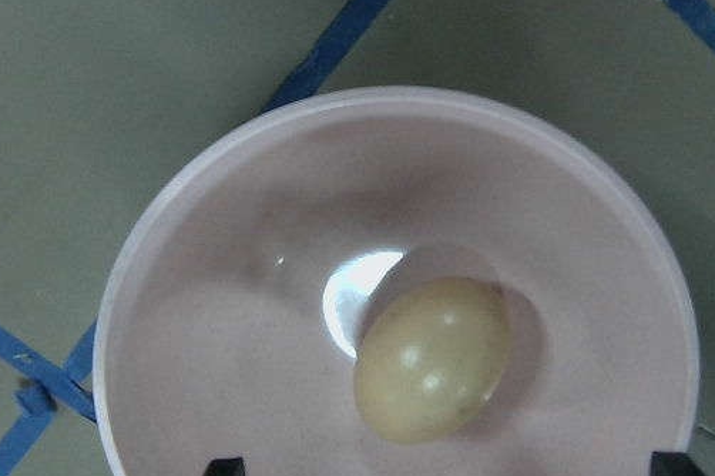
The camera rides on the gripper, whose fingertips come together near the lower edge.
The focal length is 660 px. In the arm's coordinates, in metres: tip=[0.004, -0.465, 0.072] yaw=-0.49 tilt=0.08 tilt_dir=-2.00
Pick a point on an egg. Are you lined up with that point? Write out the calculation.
Egg: pixel (436, 351)
Spot straight below the gripper: (432, 409)
Error right in the picture ≈ 0.002 m
Error up in the picture ≈ 0.018 m
Picture right, in the arm's axes = (cos(yaw), sin(yaw)) = (cos(-0.49), sin(-0.49)) = (0.882, -0.471)
Picture up, in the arm's axes = (-sin(yaw), cos(yaw)) = (0.471, 0.882)
Move = error right × picture right + error up × picture up = 0.002 × (0.882, -0.471) + 0.018 × (0.471, 0.882) = (0.010, 0.015) m
New position = tip + move = (0.004, -0.465) + (0.010, 0.015) = (0.014, -0.450) m
Length of the move = √(0.010² + 0.015²) = 0.018 m
Lined up (within 0.02 m)? 0.018 < 0.02, so yes
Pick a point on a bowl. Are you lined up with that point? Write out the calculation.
Bowl: pixel (345, 198)
Spot straight below the gripper: (432, 409)
Error right in the picture ≈ -0.026 m
Error up in the picture ≈ 0.060 m
Picture right, in the arm's axes = (cos(yaw), sin(yaw)) = (cos(-0.49), sin(-0.49)) = (0.882, -0.471)
Picture up, in the arm's axes = (-sin(yaw), cos(yaw)) = (0.471, 0.882)
Move = error right × picture right + error up × picture up = -0.026 × (0.882, -0.471) + 0.060 × (0.471, 0.882) = (0.005, 0.065) m
New position = tip + move = (0.004, -0.465) + (0.005, 0.065) = (0.009, -0.400) m
Length of the move = √(0.005² + 0.065²) = 0.065 m
Lined up (within 0.02 m)? 0.065 ≥ 0.02, so no
